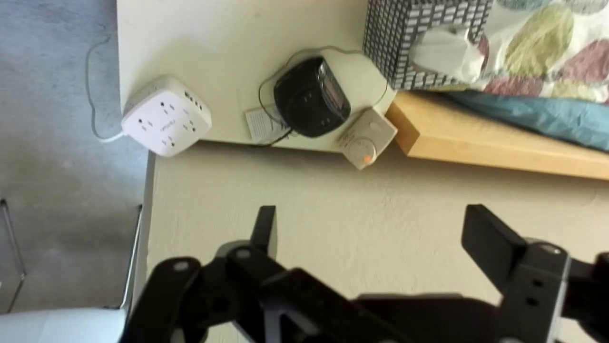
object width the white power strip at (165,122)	112 millimetres
